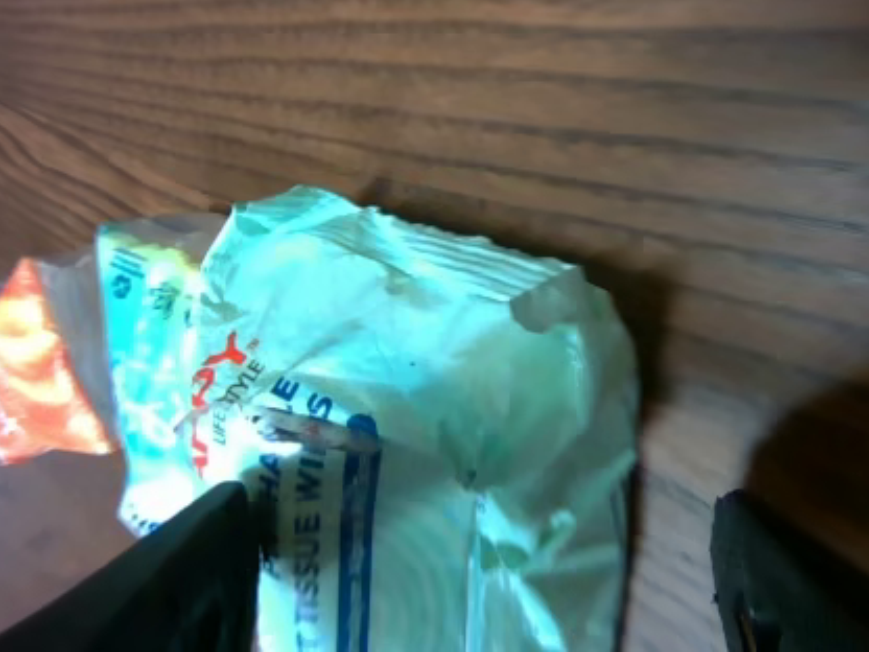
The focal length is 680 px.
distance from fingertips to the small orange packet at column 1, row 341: 14.4 centimetres
